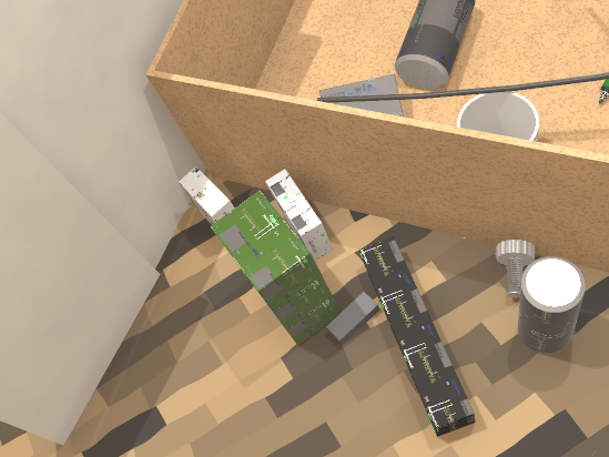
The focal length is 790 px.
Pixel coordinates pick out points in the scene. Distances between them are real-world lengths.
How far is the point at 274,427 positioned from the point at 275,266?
0.683 feet

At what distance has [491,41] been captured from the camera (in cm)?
99.2

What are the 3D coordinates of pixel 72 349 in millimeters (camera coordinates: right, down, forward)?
(-251, 132, 837)

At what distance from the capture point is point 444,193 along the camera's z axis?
31.93 inches

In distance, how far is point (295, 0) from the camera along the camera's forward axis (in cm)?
109.0

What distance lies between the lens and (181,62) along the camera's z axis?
0.851 m

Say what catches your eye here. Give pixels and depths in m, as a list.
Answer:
- box [417, 338]: 0.810 m
- bolt [515, 262]: 0.840 m
- block [353, 317]: 0.861 m

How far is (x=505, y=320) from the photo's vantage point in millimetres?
844

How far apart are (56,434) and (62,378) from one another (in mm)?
72

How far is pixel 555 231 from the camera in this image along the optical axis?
80.1 centimetres

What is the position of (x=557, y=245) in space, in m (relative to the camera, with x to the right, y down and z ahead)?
(0.258, 0.017, 0.828)

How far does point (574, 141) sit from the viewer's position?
2.989 ft

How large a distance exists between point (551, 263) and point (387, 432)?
9.61 inches

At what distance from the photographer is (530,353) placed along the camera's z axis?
2.703ft
